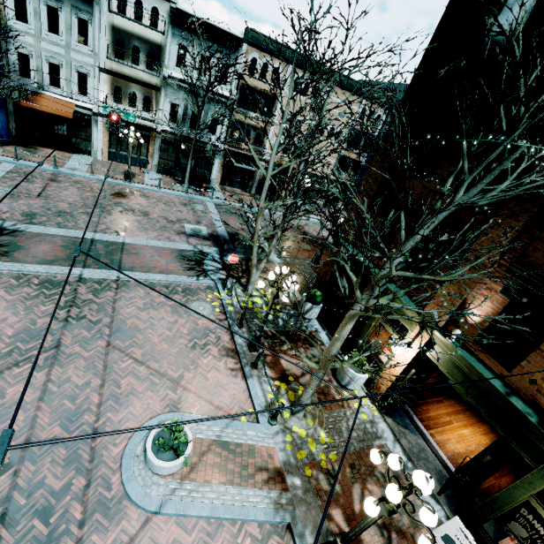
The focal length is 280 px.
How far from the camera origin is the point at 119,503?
584cm

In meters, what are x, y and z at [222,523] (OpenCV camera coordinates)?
(-1.08, 5.50, 6.13)

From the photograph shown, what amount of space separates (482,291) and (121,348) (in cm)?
1059

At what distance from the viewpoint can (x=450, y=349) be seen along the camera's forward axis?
790cm

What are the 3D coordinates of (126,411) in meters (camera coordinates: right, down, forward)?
(-3.86, 3.69, 7.40)

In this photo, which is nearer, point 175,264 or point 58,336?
point 58,336

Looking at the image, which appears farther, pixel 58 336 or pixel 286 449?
pixel 58 336

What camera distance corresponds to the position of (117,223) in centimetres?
1521

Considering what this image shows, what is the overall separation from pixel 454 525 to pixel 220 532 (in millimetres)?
5509

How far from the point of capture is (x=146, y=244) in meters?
14.4

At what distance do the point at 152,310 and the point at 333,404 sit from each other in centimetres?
741

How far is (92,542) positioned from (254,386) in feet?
16.5

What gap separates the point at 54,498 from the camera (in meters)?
5.58

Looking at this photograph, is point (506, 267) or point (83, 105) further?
point (83, 105)

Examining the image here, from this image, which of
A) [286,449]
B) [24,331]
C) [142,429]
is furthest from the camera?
[24,331]

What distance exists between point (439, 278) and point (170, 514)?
7.20 m

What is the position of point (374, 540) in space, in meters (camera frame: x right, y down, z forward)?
(2.41, 6.37, 6.69)

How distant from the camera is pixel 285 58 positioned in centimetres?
2276

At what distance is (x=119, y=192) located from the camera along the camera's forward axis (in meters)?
18.7

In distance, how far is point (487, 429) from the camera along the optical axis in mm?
10975

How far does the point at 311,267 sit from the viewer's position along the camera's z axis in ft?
59.9

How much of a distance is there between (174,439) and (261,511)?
2577mm

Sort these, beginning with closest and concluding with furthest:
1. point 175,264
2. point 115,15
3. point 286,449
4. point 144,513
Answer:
point 144,513, point 286,449, point 175,264, point 115,15
